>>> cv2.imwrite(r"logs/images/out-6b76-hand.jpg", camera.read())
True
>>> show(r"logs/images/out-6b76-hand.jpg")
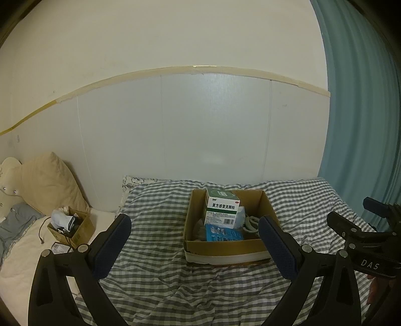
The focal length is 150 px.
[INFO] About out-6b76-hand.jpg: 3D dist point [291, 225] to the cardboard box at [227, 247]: 25.5 cm
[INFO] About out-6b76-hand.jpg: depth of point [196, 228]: 36.8 cm
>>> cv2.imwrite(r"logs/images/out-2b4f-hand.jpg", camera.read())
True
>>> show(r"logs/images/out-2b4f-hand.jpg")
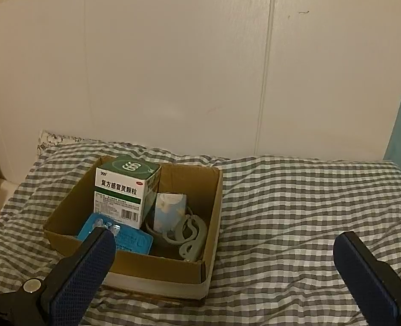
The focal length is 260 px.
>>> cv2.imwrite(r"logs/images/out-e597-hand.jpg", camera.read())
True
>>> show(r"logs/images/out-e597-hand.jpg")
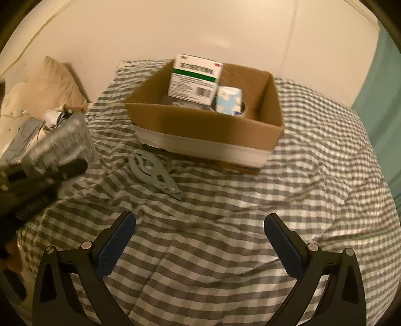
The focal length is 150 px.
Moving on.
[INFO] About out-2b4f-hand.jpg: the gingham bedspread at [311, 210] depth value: 41.5 cm
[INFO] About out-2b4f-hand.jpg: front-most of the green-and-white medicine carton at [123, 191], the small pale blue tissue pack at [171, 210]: The green-and-white medicine carton
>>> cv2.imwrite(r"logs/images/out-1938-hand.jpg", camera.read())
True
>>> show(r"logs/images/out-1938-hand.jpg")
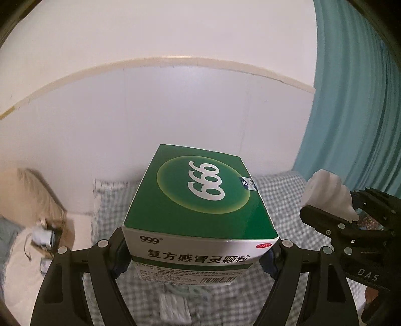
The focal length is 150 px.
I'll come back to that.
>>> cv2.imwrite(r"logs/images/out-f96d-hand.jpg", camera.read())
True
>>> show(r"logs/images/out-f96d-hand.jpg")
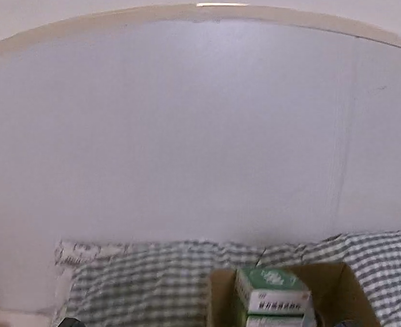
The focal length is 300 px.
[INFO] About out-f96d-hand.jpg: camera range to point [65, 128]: 46.3 cm
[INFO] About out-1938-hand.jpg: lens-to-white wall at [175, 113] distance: 42.8 cm
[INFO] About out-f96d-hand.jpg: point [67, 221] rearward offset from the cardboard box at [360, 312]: 19.8 cm
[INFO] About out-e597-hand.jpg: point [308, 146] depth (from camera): 24.9 cm
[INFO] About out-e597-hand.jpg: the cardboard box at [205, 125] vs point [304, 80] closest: The cardboard box at [205, 125]
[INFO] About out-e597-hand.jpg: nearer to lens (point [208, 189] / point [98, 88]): Point [208, 189]
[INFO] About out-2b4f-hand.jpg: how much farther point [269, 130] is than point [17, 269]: 21.7 cm
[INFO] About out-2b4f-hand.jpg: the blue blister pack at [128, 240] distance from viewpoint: 32.3 cm
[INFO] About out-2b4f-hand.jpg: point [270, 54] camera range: 45.1 cm
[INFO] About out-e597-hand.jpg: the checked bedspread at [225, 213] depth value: 19.5 cm
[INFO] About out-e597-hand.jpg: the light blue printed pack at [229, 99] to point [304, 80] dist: 31.0 cm
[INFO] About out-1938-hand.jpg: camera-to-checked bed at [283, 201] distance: 50.1 cm
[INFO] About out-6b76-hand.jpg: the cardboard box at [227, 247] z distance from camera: 26.6 cm
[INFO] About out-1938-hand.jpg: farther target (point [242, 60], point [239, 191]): Point [242, 60]
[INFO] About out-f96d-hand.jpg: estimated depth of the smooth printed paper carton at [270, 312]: 29.3 cm
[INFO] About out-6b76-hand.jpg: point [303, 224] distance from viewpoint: 36.8 cm
